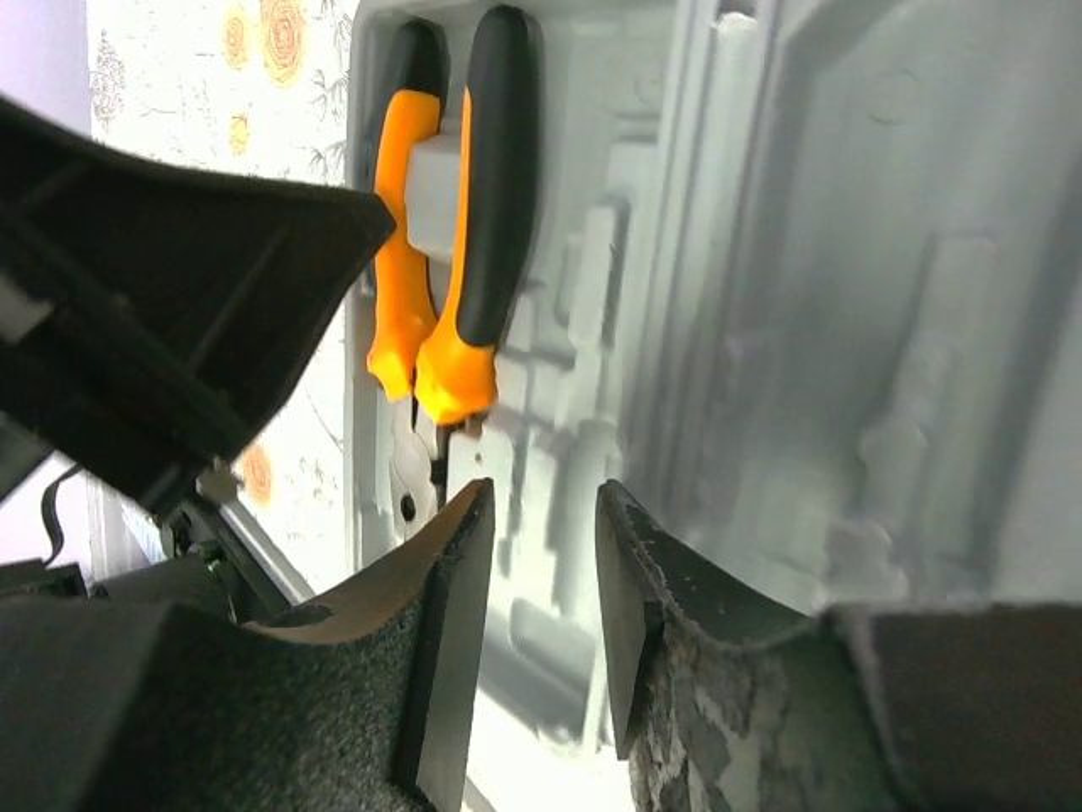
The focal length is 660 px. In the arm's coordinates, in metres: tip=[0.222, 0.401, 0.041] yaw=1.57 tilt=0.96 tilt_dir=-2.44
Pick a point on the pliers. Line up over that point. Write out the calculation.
Pliers: pixel (430, 359)
Going straight down, the gripper lands at: (635, 464)
Error right in the picture: about -0.059 m
Error up in the picture: about 0.025 m
Picture right, in the arm's axes = (cos(yaw), sin(yaw)) = (cos(1.57), sin(1.57)) = (0.001, 1.000)
Picture up, in the arm's axes = (-sin(yaw), cos(yaw)) = (-1.000, 0.001)
Move = error right * picture right + error up * picture up = -0.059 * (0.001, 1.000) + 0.025 * (-1.000, 0.001) = (-0.025, -0.059) m
Target = tip + move = (0.222, 0.401) + (-0.025, -0.059) = (0.197, 0.342) m
Distance to move = sqrt((-0.025)^2 + (-0.059)^2) = 0.064 m
Lined up before the move (within 0.02 m)? 0.064 >= 0.02, so no
